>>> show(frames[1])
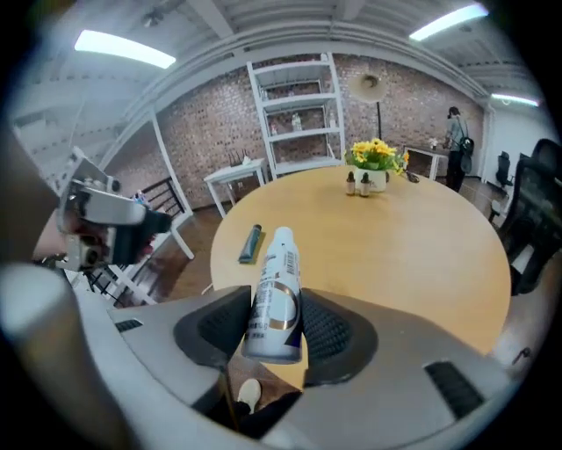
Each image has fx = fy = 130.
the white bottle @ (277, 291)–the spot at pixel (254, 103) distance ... 260 cm
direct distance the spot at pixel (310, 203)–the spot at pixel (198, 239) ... 200 cm
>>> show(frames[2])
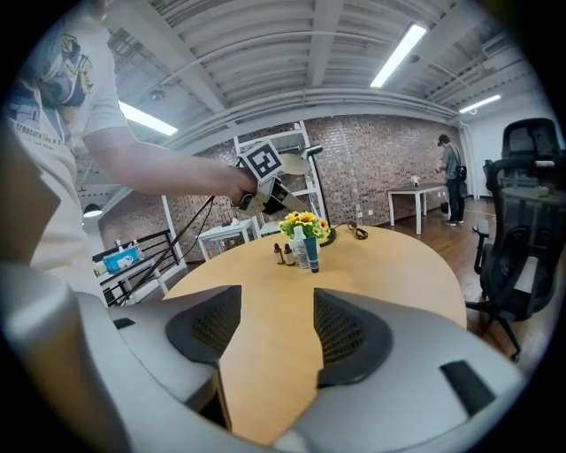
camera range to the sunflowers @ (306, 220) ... 49 cm
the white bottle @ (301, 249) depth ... 42 cm
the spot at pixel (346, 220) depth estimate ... 243 cm
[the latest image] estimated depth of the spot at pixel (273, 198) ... 30 cm
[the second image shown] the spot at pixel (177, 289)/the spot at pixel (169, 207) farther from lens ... the spot at pixel (169, 207)
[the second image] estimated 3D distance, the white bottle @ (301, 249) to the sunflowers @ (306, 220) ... 12 cm
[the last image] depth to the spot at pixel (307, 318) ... 24 cm
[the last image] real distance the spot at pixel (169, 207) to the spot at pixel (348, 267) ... 369 cm
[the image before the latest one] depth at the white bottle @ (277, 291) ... 9 cm
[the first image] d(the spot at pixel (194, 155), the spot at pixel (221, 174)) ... 124 cm
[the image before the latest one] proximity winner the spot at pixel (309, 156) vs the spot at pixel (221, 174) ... the spot at pixel (221, 174)
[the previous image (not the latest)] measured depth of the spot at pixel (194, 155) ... 223 cm
